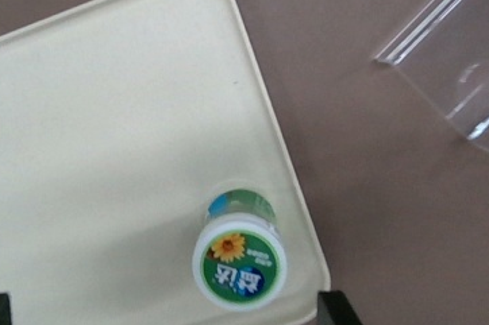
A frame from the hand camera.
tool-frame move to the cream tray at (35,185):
left by 11.5 cm / down by 2.6 cm / forward by 22.9 cm
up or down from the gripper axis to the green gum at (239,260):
down
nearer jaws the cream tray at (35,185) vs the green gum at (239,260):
the green gum
